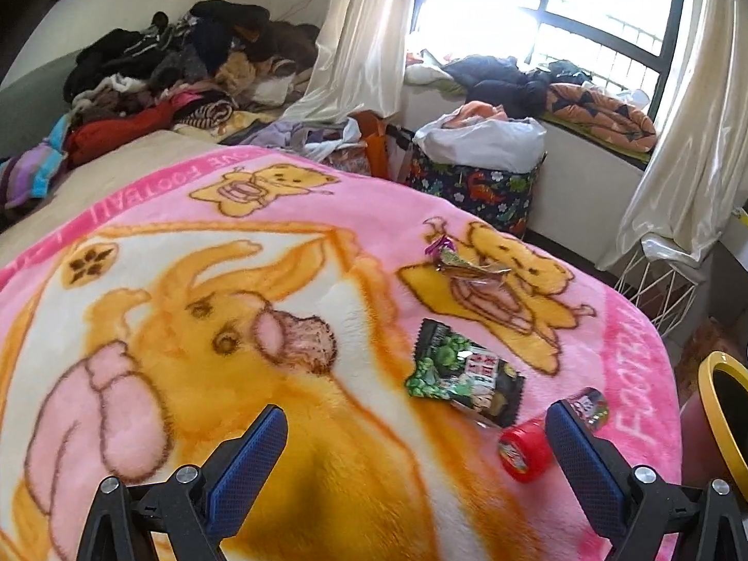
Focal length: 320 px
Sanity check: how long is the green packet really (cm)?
7.4 centimetres
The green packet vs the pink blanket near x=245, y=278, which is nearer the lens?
the green packet
